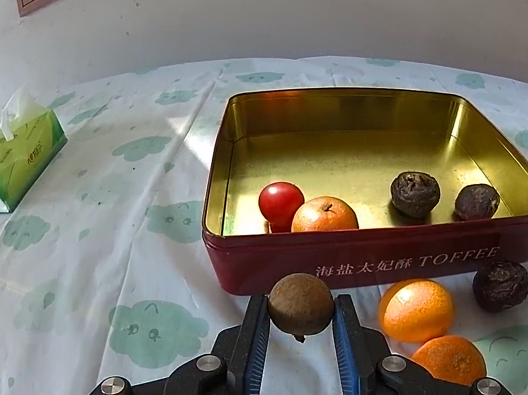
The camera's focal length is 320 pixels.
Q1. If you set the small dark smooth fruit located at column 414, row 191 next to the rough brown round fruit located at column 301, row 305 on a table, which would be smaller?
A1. The rough brown round fruit

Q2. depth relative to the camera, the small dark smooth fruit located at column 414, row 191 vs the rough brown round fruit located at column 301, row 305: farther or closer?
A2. Farther

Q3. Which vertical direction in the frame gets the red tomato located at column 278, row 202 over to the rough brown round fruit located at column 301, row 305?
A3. Down

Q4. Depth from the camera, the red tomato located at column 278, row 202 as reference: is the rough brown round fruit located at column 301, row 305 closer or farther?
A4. Closer

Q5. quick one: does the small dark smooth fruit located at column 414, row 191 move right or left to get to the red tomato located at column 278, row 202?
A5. Left

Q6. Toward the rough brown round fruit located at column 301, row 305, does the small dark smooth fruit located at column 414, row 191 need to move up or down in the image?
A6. Down

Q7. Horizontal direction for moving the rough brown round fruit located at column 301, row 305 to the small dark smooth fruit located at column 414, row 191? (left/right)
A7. Right

